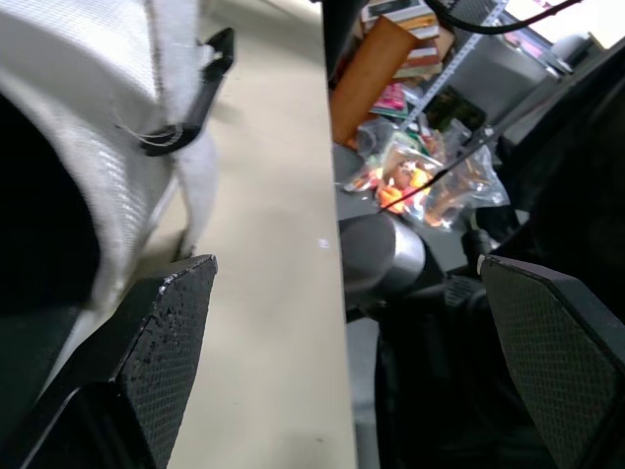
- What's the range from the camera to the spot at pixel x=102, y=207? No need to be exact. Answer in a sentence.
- Measured from the camera, the spot at pixel x=102, y=207 is 92 mm away.
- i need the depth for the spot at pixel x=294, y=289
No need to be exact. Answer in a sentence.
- In this image, the depth of the spot at pixel x=294, y=289 is roughly 142 mm.
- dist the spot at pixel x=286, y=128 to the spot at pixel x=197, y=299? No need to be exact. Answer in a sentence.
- The vector from the spot at pixel x=286, y=128 to the spot at pixel x=197, y=299 has a length of 131 mm.
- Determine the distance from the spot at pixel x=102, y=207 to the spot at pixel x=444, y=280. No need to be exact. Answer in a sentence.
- The 3D distance between the spot at pixel x=102, y=207 and the spot at pixel x=444, y=280 comes to 315 mm.
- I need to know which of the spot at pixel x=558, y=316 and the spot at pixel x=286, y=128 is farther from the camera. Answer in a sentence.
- In this photo, of the spot at pixel x=558, y=316 and the spot at pixel x=286, y=128, the more distant one is the spot at pixel x=286, y=128.
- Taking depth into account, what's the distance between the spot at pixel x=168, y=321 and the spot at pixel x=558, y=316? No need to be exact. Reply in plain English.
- Straight-line distance, the spot at pixel x=168, y=321 to the spot at pixel x=558, y=316: 73 mm.
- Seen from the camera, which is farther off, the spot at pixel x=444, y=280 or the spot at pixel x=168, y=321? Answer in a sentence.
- In terms of distance to the camera, between the spot at pixel x=444, y=280 and the spot at pixel x=168, y=321 the larger belongs to the spot at pixel x=444, y=280.
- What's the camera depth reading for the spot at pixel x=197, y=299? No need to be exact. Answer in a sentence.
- The distance between the lens and the spot at pixel x=197, y=299 is 90 mm.
